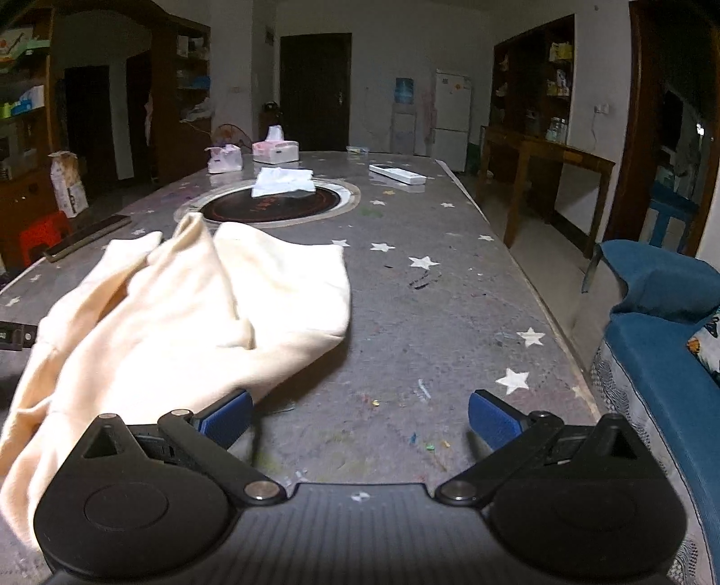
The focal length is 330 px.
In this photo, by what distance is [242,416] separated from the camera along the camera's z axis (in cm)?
11.6

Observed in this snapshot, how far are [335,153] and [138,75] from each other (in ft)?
14.530

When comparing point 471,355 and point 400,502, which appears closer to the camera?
point 400,502

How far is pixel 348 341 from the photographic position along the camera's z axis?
0.226m

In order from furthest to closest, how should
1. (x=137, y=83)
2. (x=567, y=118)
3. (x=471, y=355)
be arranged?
(x=137, y=83), (x=567, y=118), (x=471, y=355)

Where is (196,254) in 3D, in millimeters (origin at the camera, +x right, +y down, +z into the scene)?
(-119, -42, 222)

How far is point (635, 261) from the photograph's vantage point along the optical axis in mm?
785

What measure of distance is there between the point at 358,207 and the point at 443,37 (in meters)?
4.856

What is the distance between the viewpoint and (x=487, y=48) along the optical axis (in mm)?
3424

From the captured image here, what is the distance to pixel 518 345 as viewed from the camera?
0.743 ft

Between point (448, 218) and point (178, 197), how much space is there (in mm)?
508

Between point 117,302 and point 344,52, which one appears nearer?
point 117,302

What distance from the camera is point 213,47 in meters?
2.938

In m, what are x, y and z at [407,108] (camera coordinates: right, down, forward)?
(0.667, -2.873, 4.080)

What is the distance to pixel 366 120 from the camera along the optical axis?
167.57 inches

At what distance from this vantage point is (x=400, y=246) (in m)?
0.363

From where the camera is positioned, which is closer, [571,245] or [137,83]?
[571,245]

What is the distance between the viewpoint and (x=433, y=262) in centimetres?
33.4

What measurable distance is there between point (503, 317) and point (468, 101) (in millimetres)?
4569

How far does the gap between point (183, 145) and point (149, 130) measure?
1.614 feet

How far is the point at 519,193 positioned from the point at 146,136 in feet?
14.392

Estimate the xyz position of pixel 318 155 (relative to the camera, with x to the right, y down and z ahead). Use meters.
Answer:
(-0.124, -0.466, 0.920)

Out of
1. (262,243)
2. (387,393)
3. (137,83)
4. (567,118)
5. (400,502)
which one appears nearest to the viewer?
(400,502)
